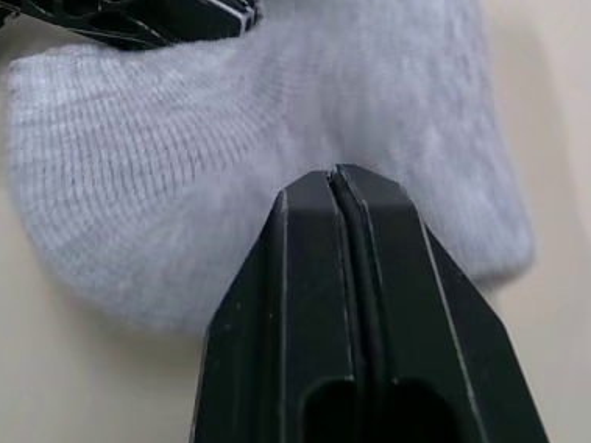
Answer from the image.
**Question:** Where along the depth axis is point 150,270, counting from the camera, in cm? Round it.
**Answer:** 10 centimeters.

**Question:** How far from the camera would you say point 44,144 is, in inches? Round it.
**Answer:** About 4 inches from the camera.

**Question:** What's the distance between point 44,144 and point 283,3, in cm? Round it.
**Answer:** Close to 6 centimeters.

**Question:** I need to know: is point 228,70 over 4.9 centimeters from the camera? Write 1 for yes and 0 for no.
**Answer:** 1

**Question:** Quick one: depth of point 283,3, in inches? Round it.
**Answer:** Somewhere near 5 inches.

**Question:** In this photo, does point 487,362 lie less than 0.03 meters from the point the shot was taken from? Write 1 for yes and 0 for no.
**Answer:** 0

